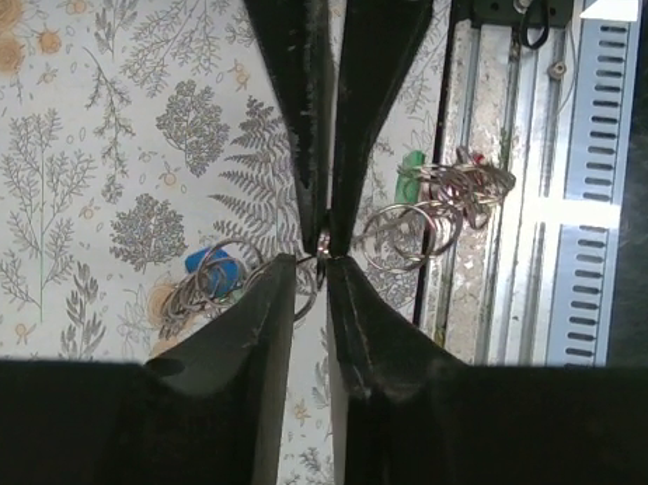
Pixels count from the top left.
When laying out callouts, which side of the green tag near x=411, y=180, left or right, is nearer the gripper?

left

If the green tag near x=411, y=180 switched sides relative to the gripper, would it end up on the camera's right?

no

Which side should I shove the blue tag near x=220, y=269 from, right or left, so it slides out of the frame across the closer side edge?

right

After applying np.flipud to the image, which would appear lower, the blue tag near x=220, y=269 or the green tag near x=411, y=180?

the green tag

